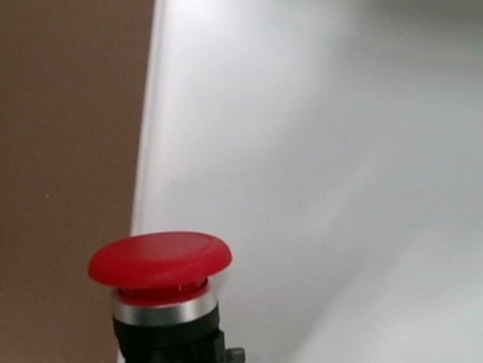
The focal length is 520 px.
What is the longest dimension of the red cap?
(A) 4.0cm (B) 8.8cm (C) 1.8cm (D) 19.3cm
A
